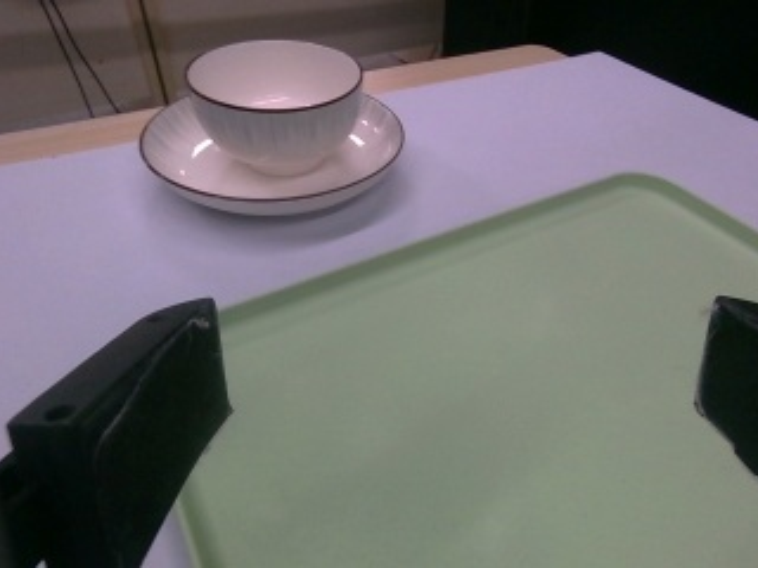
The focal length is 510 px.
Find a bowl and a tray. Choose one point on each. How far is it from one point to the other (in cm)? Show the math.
Bowl: at (275, 88), depth: about 38.0 cm
Tray: at (465, 429), depth: about 22.8 cm
Gap in the image plane: about 24.3 cm
Depth gap = 38.0 - 22.8 = 15.2 cm
Distance = sqrt(gap in the image plane^2 + depth gap^2) = sqrt(24.3^2 + 15.2^2) = 28.7 cm
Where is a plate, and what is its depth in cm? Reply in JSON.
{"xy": [207, 176], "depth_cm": 35.6}
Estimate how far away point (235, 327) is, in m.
0.259
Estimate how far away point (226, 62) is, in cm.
35.8
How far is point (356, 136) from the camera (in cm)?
39.7
